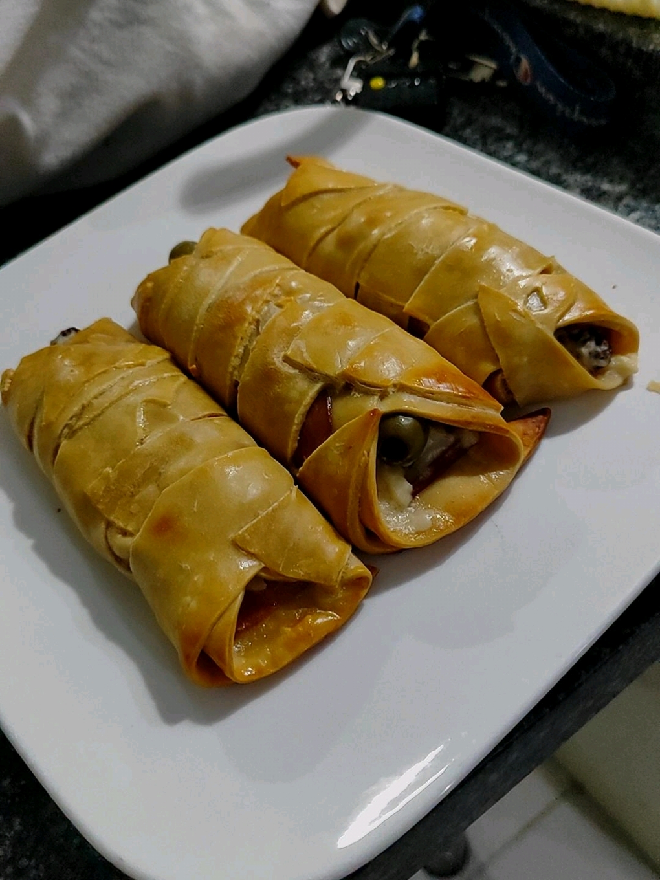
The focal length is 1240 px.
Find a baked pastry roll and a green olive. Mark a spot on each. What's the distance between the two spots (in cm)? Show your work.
Baked pastry roll: pixel (334, 391), depth ≈ 35.9 cm
Green olive: pixel (401, 439), depth ≈ 35.1 cm
Offset across the image ≈ 2.4 cm
Depth offset = 35.9 − 35.1 = 0.8 cm
Total distance = √(offset across the image² + depth offset²) = √(2.4² + 0.8²) = 2.5 cm
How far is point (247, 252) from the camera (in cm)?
40.0
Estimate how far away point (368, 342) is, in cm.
36.1
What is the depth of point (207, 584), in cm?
33.1
